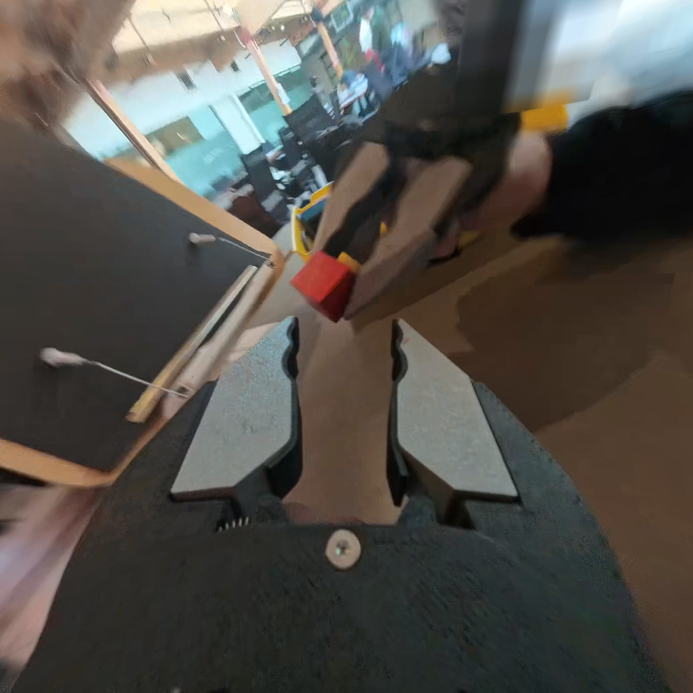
- closest to lens, the cube near (324,285) or the metal rod near (129,376): the cube
- the metal rod near (129,376) to the cube near (324,285) dist: 0.169 metres
- front-most of the spot at pixel (593,437), the spot at pixel (23,507): the spot at pixel (593,437)
- the spot at pixel (101,238) distance from lens: 0.284 metres
- the spot at pixel (68,312) observed depth: 0.233 metres
- more remote of the spot at pixel (473,313) and the spot at pixel (183,45): the spot at pixel (183,45)
- the spot at pixel (213,235) depth value: 0.359 metres
- spatial distance the spot at pixel (101,238) to the spot at pixel (473,313): 0.363 metres
